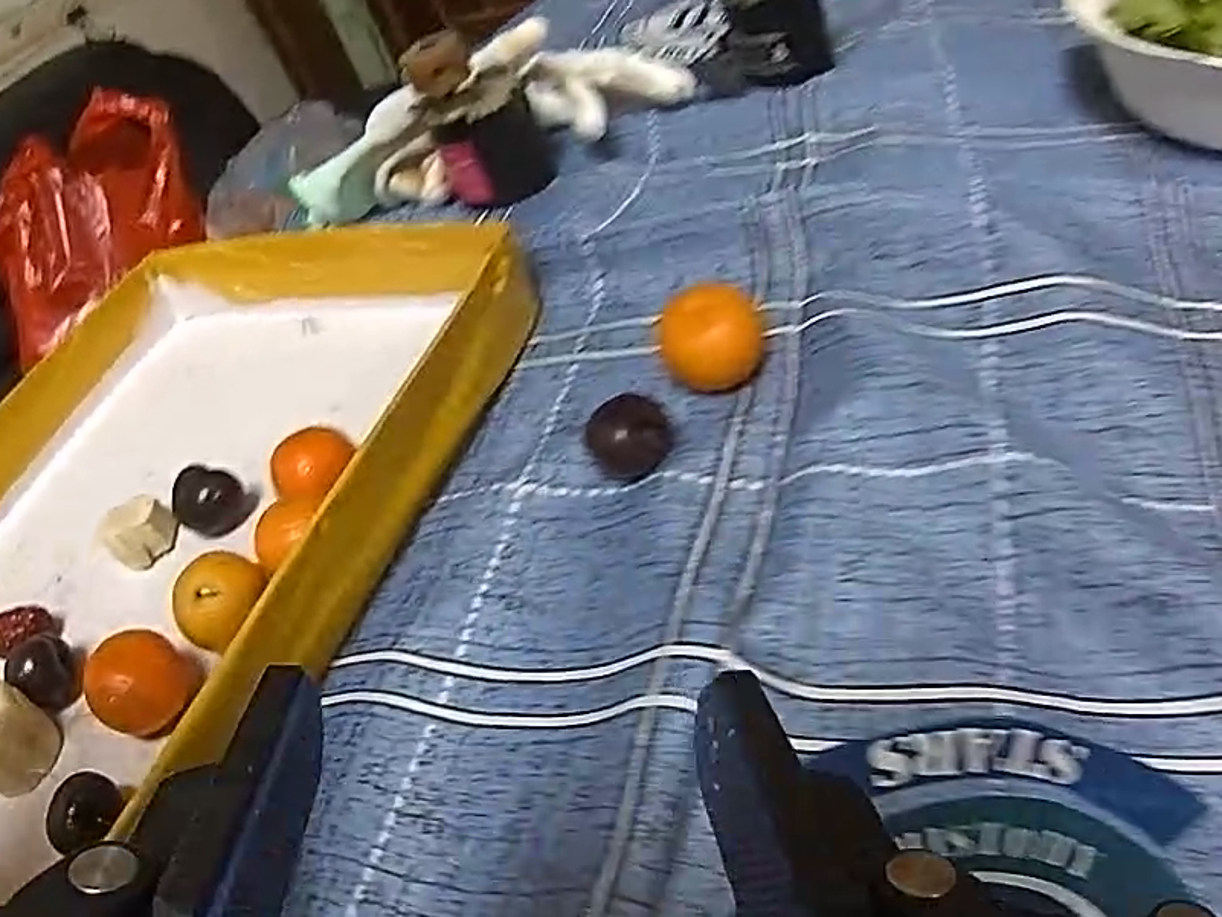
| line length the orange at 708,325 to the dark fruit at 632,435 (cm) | 4.6 |
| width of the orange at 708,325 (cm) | 3.5 |
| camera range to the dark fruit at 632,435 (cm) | 28.8 |
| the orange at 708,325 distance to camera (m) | 0.298 |
